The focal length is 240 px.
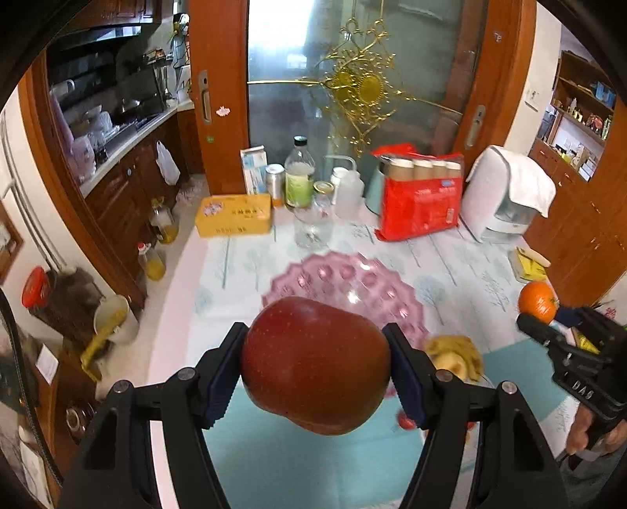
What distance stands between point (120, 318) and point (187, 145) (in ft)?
4.846

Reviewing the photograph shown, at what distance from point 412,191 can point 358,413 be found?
52.5 centimetres

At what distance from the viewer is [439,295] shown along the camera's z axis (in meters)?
0.490

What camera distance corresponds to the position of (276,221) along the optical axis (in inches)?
23.66

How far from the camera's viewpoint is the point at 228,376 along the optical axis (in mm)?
81

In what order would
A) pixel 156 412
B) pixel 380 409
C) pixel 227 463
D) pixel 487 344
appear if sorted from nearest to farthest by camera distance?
pixel 156 412 → pixel 227 463 → pixel 380 409 → pixel 487 344

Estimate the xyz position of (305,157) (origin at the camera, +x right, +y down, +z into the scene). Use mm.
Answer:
(-15, -252, 525)

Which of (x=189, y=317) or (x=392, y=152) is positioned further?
(x=392, y=152)

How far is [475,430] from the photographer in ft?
0.965

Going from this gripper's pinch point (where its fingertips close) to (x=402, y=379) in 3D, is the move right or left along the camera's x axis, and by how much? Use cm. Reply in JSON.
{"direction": "right", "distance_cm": 3.5}

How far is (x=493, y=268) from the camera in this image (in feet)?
1.834

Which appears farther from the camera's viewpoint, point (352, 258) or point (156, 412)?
point (352, 258)

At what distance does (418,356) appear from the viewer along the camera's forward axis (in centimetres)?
8.2

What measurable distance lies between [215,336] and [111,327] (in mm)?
1065

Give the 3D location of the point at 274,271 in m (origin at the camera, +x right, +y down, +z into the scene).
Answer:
(-0.078, 0.014, 0.500)

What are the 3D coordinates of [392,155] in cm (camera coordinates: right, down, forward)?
(17.8, -24.4, 47.6)

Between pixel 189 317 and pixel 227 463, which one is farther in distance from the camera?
pixel 189 317

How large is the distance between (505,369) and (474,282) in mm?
240

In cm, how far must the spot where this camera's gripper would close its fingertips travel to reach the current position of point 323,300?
32.3

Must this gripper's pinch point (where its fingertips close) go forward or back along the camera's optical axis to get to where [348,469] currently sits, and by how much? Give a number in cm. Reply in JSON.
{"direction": "forward", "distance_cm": 13.7}

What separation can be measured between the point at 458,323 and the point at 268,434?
433 mm

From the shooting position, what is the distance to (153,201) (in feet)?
4.263

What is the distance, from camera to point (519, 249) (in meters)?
0.539

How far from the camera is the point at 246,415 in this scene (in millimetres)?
316

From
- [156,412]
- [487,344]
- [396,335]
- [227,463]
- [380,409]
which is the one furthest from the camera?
[487,344]

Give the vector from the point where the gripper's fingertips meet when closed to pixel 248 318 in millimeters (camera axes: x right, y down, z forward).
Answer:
(-117, 64, 296)

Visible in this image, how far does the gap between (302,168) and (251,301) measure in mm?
325
